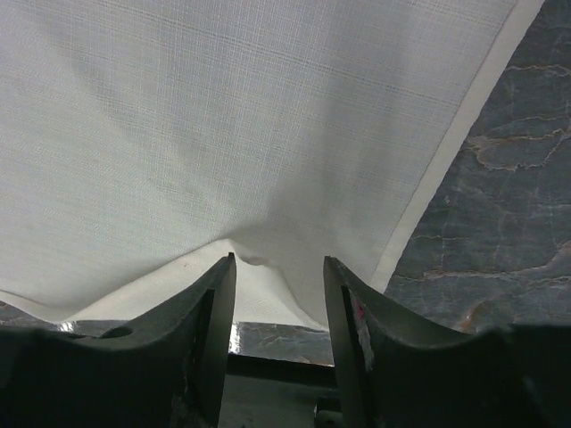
1. Could you work out the distance between point (152, 193) and point (262, 54), in inches? Return JSON.
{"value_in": 4}
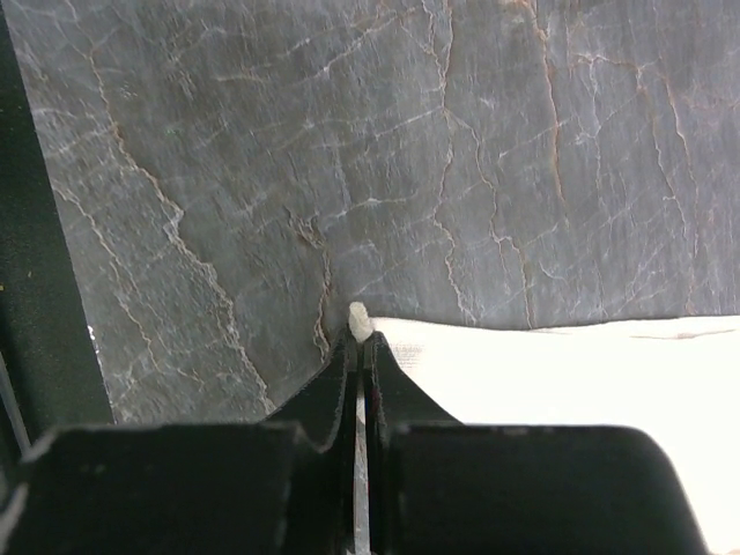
2. Could you work out the distance between point (480, 271) and point (320, 537), in inches? Return JSON.
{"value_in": 6}
